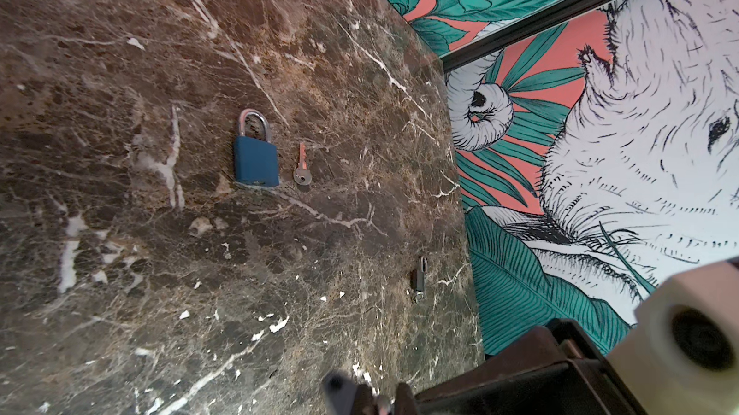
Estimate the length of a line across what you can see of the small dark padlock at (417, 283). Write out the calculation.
Actual size ≈ 7.3 cm
Opposite edges: (415, 302), (421, 256)
Size in pixels = √((421 - 415)² + (302 - 256)²) = 46 px
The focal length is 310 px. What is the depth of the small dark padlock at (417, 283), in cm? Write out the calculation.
Distance from the camera = focal length × actual size / size in pixels = 310 × 7.3 / 46 = 49.2 cm
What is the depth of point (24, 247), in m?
0.16
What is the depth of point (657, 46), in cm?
61.6
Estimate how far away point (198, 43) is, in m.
0.25
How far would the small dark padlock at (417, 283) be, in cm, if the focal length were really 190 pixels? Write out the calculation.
Distance from the camera = focal length × actual size / size in pixels = 190 × 7.3 / 46 = 30.2 cm
